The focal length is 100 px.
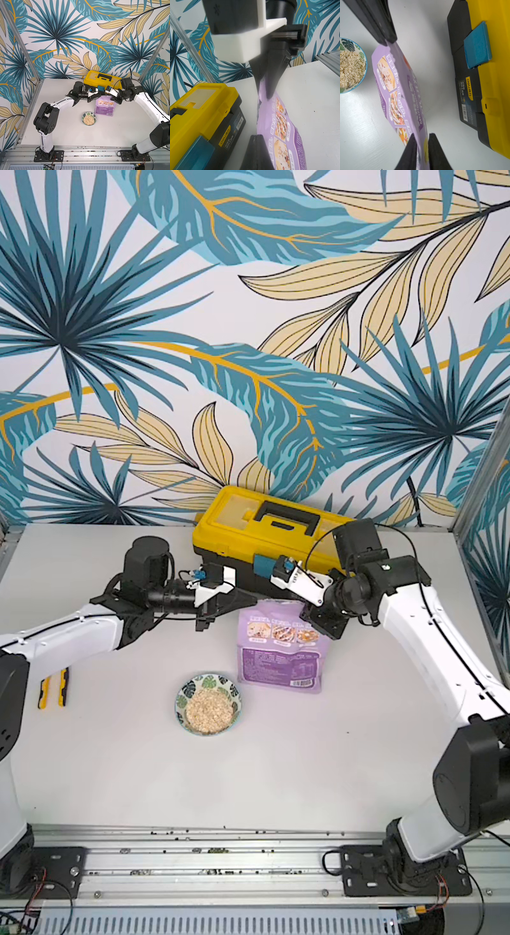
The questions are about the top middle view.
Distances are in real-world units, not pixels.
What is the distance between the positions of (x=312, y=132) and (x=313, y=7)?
551 mm

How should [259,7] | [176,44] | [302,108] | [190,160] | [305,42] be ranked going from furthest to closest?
[176,44], [302,108], [190,160], [305,42], [259,7]

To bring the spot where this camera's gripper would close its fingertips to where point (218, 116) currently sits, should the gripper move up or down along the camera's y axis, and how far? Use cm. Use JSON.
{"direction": "down", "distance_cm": 2.4}

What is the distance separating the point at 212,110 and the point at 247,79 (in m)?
0.421

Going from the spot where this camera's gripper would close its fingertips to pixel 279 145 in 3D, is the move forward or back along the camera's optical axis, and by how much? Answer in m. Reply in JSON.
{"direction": "forward", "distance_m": 0.039}

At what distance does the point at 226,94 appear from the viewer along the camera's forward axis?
27.7 centimetres

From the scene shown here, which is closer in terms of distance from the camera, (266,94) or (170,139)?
(266,94)

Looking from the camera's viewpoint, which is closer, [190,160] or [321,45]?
[190,160]

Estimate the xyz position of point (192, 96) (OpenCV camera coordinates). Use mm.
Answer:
(-190, 34, 292)

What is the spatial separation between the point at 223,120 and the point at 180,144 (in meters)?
0.098

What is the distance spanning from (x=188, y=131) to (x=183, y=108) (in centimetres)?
9.5

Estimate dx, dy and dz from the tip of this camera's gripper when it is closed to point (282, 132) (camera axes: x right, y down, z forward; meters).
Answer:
(0.043, 0.021, 0.056)

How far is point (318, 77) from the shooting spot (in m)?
0.459

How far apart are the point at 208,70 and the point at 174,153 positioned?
1.927 ft

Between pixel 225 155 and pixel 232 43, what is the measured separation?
31.3 centimetres

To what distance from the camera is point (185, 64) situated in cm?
55.0

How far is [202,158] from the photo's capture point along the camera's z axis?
200 millimetres

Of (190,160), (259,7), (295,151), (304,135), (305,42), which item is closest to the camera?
(259,7)

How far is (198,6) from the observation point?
1.599ft

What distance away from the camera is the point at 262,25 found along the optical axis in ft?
0.256

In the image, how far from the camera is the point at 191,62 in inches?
23.36

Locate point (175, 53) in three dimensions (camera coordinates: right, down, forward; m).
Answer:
(-0.419, -0.157, 0.510)

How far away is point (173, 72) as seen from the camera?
1.553 feet

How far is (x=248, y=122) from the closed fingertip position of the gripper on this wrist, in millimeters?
300

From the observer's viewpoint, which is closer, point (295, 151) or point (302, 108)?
point (295, 151)

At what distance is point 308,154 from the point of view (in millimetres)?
249

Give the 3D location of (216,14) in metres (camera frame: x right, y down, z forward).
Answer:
(-0.025, -0.043, 0.063)
